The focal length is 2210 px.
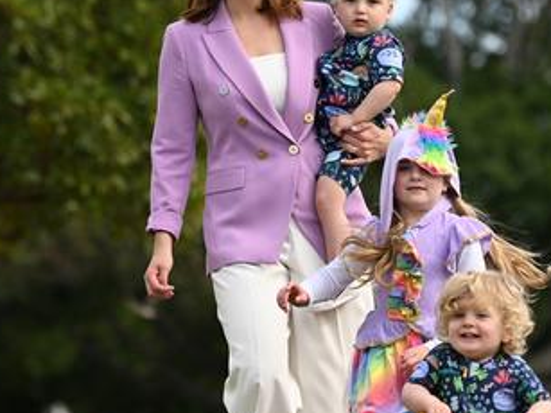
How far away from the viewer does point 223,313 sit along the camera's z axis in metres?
7.29

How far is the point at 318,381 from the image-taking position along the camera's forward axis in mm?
7272

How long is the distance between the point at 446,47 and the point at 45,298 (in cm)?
968

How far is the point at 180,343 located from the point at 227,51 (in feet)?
113

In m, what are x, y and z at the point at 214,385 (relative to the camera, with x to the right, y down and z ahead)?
(-1.20, 3.51, 43.44)

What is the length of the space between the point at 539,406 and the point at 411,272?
77 centimetres

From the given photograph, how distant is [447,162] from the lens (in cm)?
713

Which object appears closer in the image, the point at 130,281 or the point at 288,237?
the point at 288,237

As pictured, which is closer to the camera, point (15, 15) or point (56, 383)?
point (15, 15)

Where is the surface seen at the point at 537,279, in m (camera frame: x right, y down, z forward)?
(0.83, 0.23, 6.96)

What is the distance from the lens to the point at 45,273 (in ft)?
135

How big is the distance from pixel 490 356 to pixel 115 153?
12587 millimetres

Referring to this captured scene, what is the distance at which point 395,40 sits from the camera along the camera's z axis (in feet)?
24.4

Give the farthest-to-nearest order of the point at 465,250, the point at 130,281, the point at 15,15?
the point at 130,281 > the point at 15,15 > the point at 465,250

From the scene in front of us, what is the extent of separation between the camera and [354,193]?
7451 millimetres

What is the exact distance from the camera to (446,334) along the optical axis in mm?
6638

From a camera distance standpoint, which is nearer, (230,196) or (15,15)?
(230,196)

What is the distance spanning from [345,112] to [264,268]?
23.7 inches

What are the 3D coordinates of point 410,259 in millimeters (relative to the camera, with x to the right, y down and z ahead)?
(429, 169, 7032)

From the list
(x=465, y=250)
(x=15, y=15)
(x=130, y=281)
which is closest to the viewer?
(x=465, y=250)

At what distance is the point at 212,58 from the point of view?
293 inches

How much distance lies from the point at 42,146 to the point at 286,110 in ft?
39.5

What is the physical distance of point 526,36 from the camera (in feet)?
148
